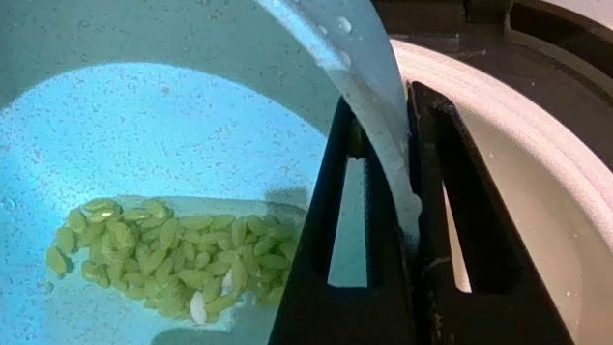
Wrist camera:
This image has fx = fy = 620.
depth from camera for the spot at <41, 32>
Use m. 0.150 meters
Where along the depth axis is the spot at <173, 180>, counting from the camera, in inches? 6.8 inches
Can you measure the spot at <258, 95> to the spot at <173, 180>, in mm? 35 millimeters
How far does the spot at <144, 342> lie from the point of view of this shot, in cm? 16.5 centimeters
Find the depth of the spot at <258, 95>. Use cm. 15.8 centimeters
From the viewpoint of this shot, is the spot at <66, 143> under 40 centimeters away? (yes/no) Yes
